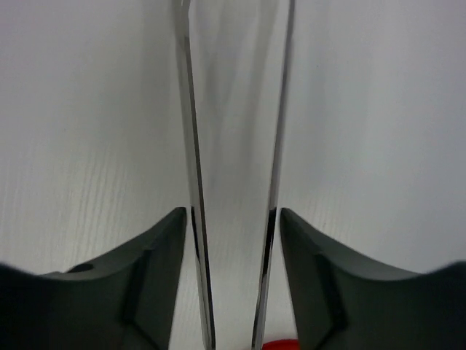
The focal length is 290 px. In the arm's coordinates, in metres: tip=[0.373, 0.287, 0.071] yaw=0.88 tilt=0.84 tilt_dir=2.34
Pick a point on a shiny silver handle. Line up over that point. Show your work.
Shiny silver handle: pixel (261, 306)
Spot straight below the gripper: (223, 202)
Offset right in the image ≈ 0.028 m
Offset up in the image ≈ -0.081 m
Image right, in the arm's axes = (cos(yaw), sin(yaw)) = (cos(0.88), sin(0.88)) = (0.637, 0.771)
Image up, in the arm's axes = (-sin(yaw), cos(yaw)) = (-0.771, 0.637)
Move = offset right · image right + offset up · image up = 0.028 · (0.637, 0.771) + (-0.081) · (-0.771, 0.637) = (0.080, -0.030) m
New position = tip + move = (0.373, 0.287) + (0.080, -0.030) = (0.453, 0.257) m
Distance to move = √(0.080² + (-0.030)²) = 0.085 m
Lined up to begin with (within 0.02 m)? 0.085 ≥ 0.02, so no
